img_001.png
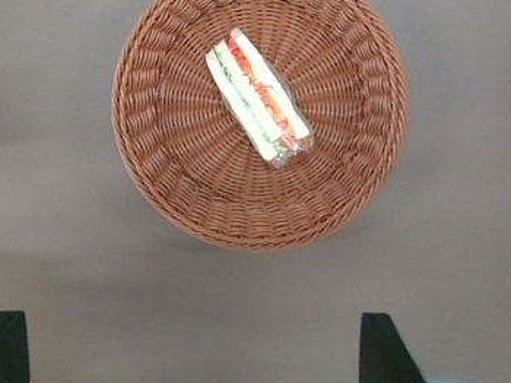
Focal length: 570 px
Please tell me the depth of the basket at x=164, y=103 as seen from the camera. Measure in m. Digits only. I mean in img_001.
0.600
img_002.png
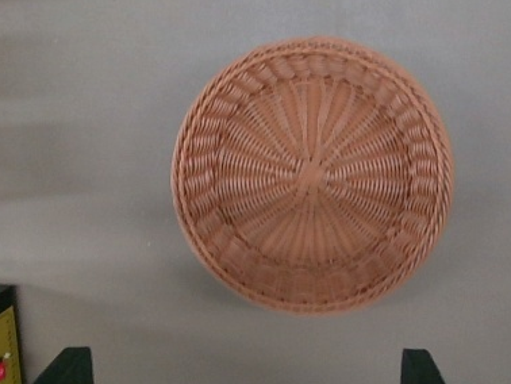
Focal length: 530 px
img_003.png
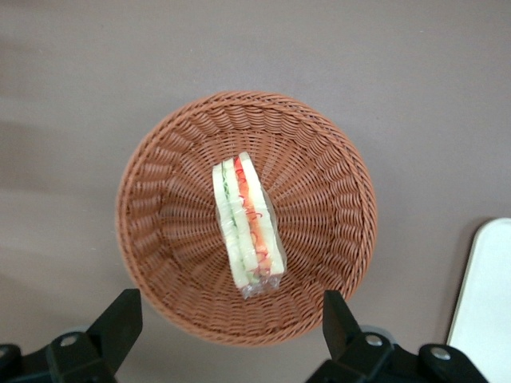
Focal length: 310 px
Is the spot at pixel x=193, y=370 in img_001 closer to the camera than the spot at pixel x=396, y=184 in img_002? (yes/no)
no
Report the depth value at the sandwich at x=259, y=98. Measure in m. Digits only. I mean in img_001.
0.514
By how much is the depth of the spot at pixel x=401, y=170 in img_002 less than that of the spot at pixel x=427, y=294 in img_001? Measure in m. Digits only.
0.094
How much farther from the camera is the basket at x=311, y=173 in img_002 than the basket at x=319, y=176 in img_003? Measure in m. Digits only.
0.206
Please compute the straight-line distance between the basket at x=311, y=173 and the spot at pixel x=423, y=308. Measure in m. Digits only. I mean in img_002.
0.212
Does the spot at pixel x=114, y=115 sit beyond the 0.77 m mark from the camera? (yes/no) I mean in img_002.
no
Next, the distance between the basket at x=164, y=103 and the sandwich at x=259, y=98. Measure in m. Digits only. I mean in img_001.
0.133
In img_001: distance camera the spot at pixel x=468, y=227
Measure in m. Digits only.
0.645
